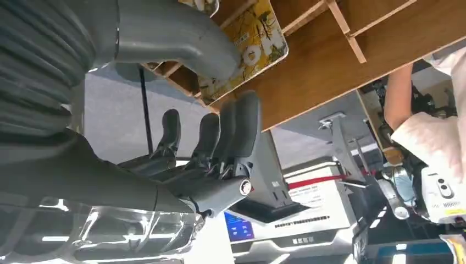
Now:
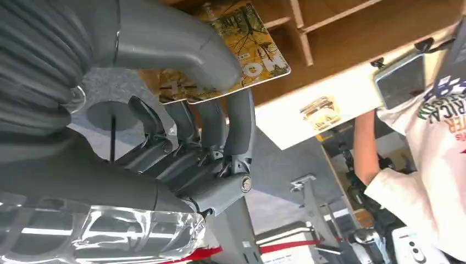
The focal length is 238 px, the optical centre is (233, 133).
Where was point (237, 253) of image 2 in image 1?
[267, 191]
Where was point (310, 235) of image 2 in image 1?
[336, 169]
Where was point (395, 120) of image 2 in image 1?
[442, 61]
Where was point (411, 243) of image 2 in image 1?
[440, 180]
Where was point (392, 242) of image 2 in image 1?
[419, 179]
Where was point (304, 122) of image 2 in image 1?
hidden
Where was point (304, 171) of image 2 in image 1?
[333, 109]
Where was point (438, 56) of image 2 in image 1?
out of view
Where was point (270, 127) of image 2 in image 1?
hidden
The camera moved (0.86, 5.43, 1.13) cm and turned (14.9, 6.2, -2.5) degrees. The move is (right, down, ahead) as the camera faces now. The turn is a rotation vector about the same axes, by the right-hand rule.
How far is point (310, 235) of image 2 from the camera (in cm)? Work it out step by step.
Match in image 1: (336, 169)
Lens distortion: small
Without the rotation = (336, 169) rotated by (-14.9, -6.2, 2.5) degrees = (310, 238)
Shift in y = 238 − 235 = 3 px, too small to triangulate
Depth by eye ≈ 565.1 cm
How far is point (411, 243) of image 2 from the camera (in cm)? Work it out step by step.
Match in image 1: (440, 180)
Lens distortion: small
Without the rotation = (440, 180) rotated by (-14.9, -6.2, 2.5) degrees = (411, 251)
Shift in y = 251 − 243 = 8 px, too small to triangulate
Depth by eye ≈ 151.9 cm
